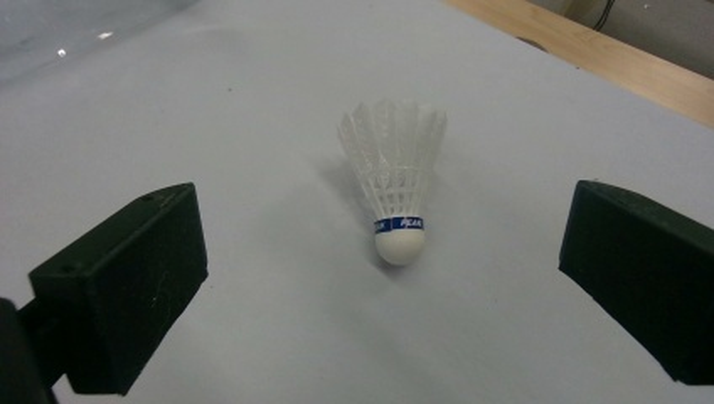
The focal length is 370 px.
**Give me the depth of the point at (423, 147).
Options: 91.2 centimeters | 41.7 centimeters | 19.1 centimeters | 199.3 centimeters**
19.1 centimeters

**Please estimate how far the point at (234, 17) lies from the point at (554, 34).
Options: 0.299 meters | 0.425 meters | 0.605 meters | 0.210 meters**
0.299 meters

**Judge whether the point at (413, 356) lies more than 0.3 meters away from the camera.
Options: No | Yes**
No

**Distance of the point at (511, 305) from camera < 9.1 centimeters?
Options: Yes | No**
No

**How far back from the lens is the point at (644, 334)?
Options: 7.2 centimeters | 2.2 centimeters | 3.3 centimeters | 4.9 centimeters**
7.2 centimeters

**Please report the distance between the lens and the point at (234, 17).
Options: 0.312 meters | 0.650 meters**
0.312 meters

